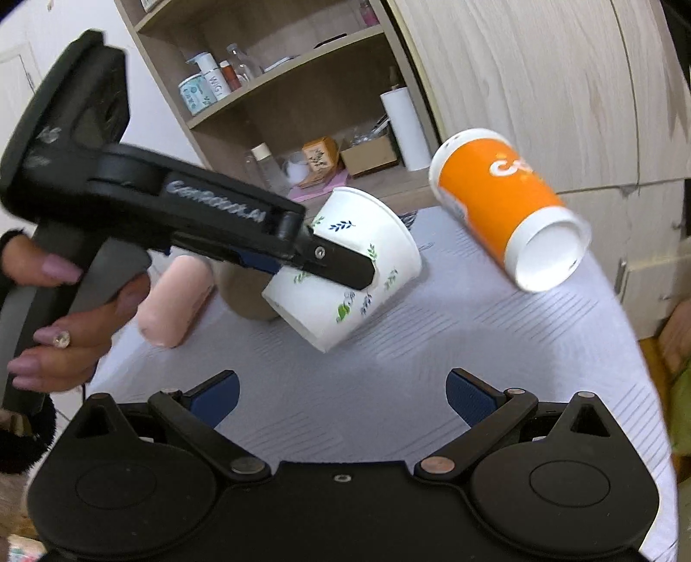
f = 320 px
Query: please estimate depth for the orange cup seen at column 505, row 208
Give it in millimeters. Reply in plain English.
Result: Relative to the camera, the orange cup seen at column 505, row 208 sits at a depth of 184 millimetres.
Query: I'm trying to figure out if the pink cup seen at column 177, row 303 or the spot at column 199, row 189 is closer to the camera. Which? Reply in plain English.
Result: In the comparison between the pink cup seen at column 177, row 303 and the spot at column 199, row 189, the closer to the camera is the spot at column 199, row 189.
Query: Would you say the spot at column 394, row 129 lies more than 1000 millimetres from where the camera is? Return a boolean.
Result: false
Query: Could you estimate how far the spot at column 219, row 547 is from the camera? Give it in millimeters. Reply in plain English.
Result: Judging by eye, the spot at column 219, row 547 is 35 millimetres from the camera.
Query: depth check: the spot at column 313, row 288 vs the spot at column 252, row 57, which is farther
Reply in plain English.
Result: Checking the spot at column 313, row 288 against the spot at column 252, row 57, the farther from the camera turns out to be the spot at column 252, row 57.
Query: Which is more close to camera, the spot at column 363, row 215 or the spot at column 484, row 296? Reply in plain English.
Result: Between the spot at column 363, row 215 and the spot at column 484, row 296, the lens is nearest to the spot at column 363, row 215.
